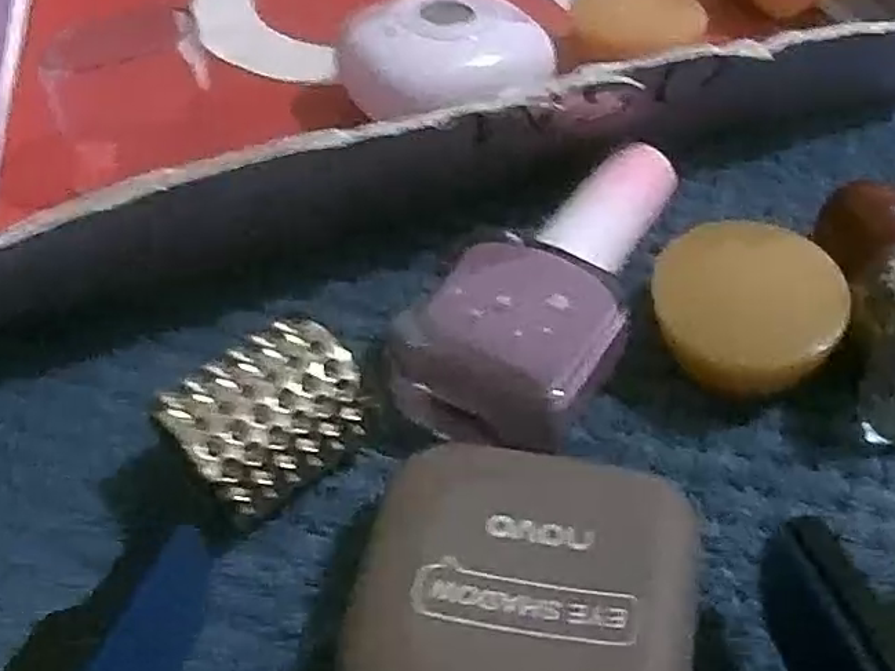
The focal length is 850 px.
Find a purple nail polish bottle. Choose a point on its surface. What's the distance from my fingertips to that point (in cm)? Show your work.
Where the fingertips would meet: at (478, 524), depth ~ 13.1 cm
Purple nail polish bottle: at (521, 334), depth ~ 14.1 cm
Forward = object depth - fingertip depth = 14.1 - 13.1 = 1.0 cm
Right of the fingertips ~ 0.7 cm
Down from the fingertips ~ -3.0 cm
Total distance = sqrt(forward**2 + right**2 + down**2) = sqrt(1.0**2 + 0.7**2 + (-3.0)**2) = 3.2 cm
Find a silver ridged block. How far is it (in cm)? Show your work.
Pixel: (276, 414)
Opposite edges: (229, 351), (317, 479)
Apparent span = sqrt((317 - 229)**2 + (479 - 351)**2) = 155 px
Real span ~ 2.5 cm
Distance from the camera = focal length * real span / apparent span = 850 * 2.5 / 155 = 13.7 cm
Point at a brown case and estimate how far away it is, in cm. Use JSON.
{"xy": [521, 606], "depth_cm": 10.8}
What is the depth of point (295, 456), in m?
0.128
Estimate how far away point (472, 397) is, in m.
0.139
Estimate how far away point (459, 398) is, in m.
0.140
